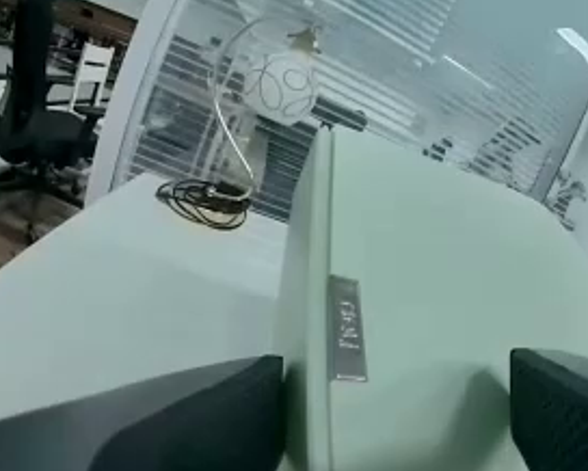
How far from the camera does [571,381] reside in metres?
0.050

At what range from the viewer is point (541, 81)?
617mm

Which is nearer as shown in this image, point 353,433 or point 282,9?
point 353,433

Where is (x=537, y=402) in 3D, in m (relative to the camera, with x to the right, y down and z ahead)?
(0.056, 0.044, 0.062)

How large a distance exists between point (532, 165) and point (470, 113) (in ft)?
0.843

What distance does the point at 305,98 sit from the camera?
51.2cm

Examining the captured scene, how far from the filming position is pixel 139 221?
1.632ft

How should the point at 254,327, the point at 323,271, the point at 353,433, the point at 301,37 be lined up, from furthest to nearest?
the point at 301,37 → the point at 254,327 → the point at 323,271 → the point at 353,433

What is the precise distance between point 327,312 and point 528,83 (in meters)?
0.874

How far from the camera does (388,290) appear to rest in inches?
3.86

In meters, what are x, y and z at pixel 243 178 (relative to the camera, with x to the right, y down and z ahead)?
(-0.110, -0.121, 0.712)

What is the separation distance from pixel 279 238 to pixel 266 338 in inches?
11.16

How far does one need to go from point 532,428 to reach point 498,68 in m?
0.826

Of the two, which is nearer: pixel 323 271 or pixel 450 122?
pixel 323 271

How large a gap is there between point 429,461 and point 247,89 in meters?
0.542

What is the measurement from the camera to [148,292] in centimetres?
37.6

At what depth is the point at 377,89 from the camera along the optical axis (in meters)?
0.646

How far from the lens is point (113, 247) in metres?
0.419

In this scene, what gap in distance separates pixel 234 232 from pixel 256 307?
202 mm

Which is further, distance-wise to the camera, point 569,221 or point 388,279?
point 569,221

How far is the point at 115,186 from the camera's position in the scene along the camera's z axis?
70.2cm

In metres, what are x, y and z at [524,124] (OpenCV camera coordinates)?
(0.578, -0.287, 0.664)

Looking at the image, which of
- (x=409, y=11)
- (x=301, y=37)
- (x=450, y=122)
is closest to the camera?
(x=301, y=37)
